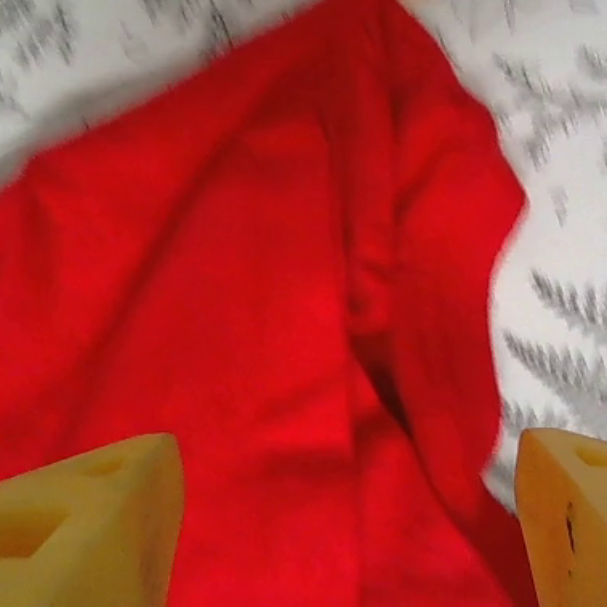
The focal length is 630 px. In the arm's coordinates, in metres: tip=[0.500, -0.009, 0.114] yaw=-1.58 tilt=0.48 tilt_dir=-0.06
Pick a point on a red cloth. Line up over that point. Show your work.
Red cloth: pixel (247, 263)
Going straight down, the gripper lands at: (338, 364)
Offset right in the image ~ -0.025 m
Offset up in the image ~ 0.028 m
Image right, in the arm's axes = (cos(yaw), sin(yaw)) = (cos(-1.58), sin(-1.58)) = (-0.009, -1.000)
Image up, in the arm's axes = (-sin(yaw), cos(yaw)) = (1.000, -0.009)
Move = offset right * image right + offset up * image up = -0.025 * (-0.009, -1.000) + 0.028 * (1.000, -0.009) = (0.028, 0.025) m
New position = tip + move = (0.500, -0.009) + (0.028, 0.025) = (0.528, 0.016) m
Distance to move = sqrt(0.028**2 + 0.025**2) = 0.038 m
Lined up already (within 0.02 m)? 0.038 >= 0.02, so no
